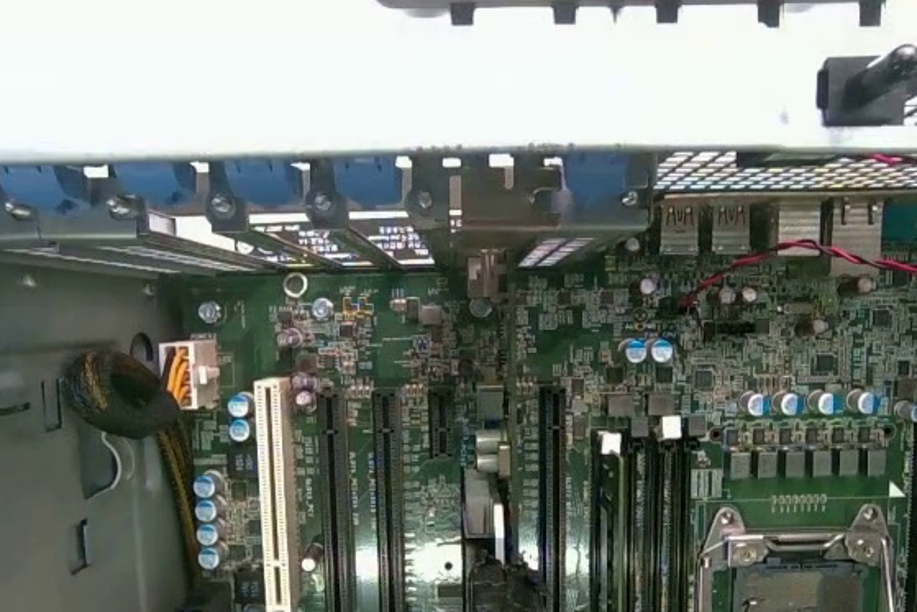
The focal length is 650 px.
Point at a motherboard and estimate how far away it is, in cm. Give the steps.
Pixel: (658, 432)
Edge pixels: (192, 432), (915, 475)
Apparent span = √((915 − 192)² + (475 − 432)²) = 724 px
Physical span ≈ 27.7 cm
Distance = focal length × physical span ÷ apparent span = 650 × 27.7 ÷ 724 = 24.9 cm
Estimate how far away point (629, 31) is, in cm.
8.6
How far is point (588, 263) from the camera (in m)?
0.237
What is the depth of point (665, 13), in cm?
24.8
